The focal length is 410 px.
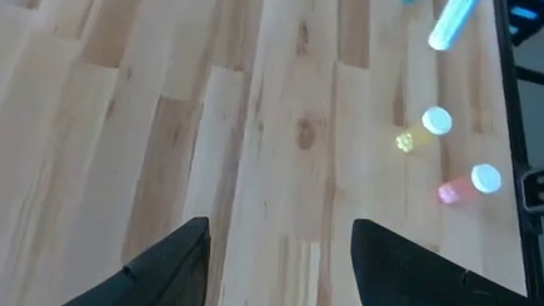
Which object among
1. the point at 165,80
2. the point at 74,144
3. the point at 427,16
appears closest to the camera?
the point at 74,144

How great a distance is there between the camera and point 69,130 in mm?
361

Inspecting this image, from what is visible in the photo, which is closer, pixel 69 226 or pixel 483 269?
pixel 69 226

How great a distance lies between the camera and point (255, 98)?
0.42 metres

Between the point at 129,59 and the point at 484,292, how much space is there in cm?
39.7

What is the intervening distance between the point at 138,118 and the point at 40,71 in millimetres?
101

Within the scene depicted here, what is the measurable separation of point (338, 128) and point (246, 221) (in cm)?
14.5

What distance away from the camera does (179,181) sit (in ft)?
1.22

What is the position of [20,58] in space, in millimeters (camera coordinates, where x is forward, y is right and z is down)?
(373, -238, -90)

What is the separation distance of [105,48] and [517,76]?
1.641 feet

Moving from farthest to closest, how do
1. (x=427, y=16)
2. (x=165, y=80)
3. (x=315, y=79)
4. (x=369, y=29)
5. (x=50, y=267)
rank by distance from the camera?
1. (x=427, y=16)
2. (x=369, y=29)
3. (x=315, y=79)
4. (x=165, y=80)
5. (x=50, y=267)

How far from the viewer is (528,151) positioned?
49.4cm

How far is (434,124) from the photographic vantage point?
1.292ft

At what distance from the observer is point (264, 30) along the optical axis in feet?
1.51

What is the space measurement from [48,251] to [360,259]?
30.6cm

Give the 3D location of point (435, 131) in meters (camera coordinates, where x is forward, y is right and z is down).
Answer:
(0.394, 0.155, -0.020)

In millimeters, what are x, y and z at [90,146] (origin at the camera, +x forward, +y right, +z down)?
(360, -165, -6)

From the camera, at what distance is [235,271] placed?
0.35 meters

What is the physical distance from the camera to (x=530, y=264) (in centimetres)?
43.6

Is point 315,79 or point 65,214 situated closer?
point 65,214

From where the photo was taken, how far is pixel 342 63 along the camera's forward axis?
47.1 cm
